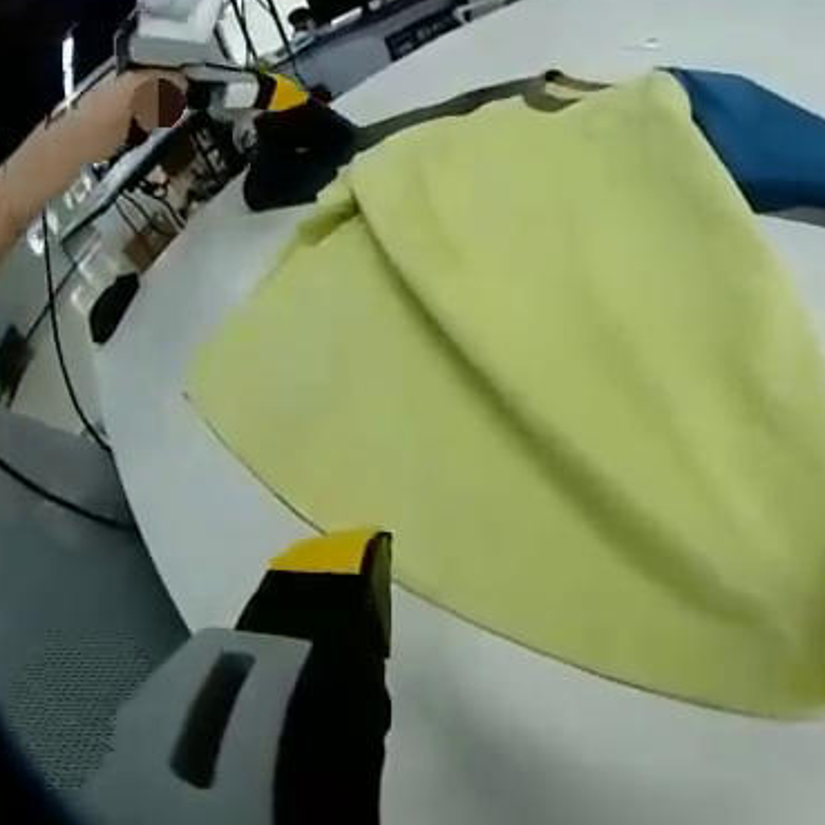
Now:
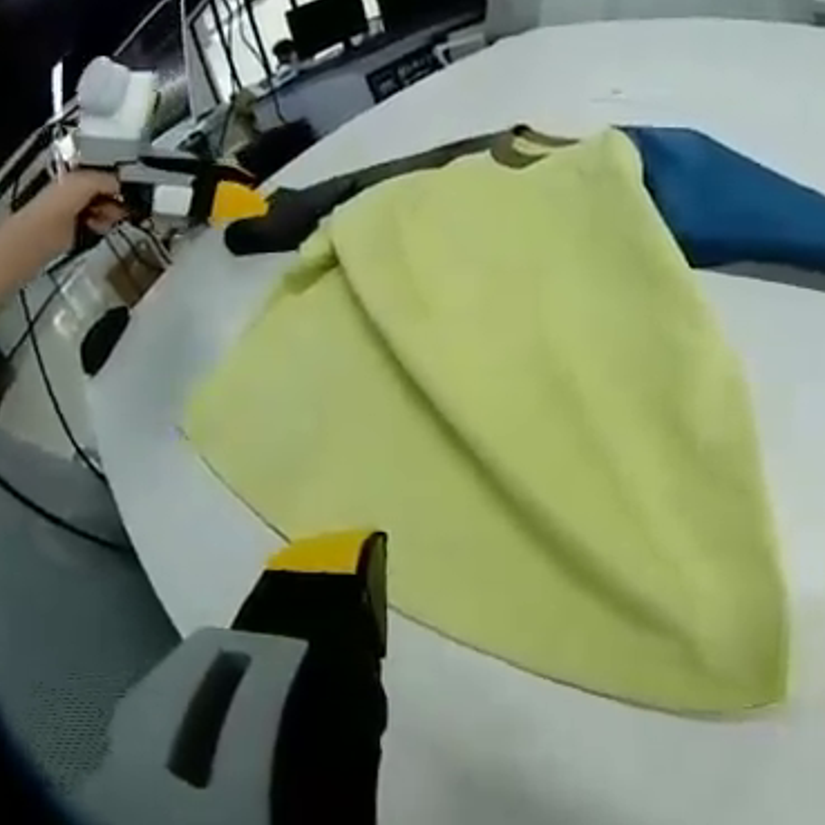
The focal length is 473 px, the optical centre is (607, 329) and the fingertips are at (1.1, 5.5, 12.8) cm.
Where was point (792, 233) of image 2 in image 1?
out of view
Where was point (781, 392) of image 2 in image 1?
out of view
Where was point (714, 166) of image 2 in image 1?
[764, 111]
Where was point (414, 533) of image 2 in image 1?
[443, 505]
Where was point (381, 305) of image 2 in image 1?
[406, 253]
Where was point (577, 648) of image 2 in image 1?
[629, 637]
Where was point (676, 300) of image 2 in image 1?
[736, 243]
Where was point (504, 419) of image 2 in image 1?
[544, 373]
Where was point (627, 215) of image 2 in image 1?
[677, 156]
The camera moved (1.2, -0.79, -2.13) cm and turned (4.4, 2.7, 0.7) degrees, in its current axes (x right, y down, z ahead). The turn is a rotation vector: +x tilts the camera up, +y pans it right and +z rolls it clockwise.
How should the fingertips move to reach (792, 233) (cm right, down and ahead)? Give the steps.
In image 1: out of view, so can't triangulate
Estimated depth ≈ 23.1 cm
Right of the camera ≈ 9.7 cm
Down from the camera ≈ -5.1 cm
Offset = (right, down, depth) − fingertips = (9.7, -5.1, 23.1) − (1.1, 5.5, 12.8) = (8.6, -10.6, 10.3) cm
If I closed now, would that point be between the fingertips? no
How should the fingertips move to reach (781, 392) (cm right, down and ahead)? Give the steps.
In image 1: out of view, so can't triangulate
Estimated depth ≈ 18.1 cm
Right of the camera ≈ 7.0 cm
Down from the camera ≈ 2.5 cm
Offset = (right, down, depth) − fingertips = (7.0, 2.5, 18.1) − (1.1, 5.5, 12.8) = (5.9, -3.0, 5.3) cm
If I closed now, would that point be between the fingertips? no
